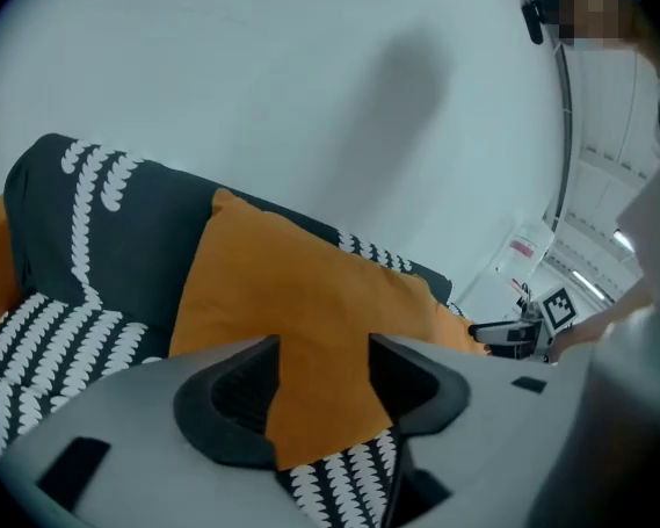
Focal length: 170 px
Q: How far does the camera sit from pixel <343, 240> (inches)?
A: About 16.0in
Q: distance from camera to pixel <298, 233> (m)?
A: About 0.266m
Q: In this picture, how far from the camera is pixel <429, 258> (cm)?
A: About 66.5cm
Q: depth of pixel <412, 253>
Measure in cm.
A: About 60.1cm
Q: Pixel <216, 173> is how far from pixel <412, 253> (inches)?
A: About 24.6in
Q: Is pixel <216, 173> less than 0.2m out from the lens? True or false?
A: False
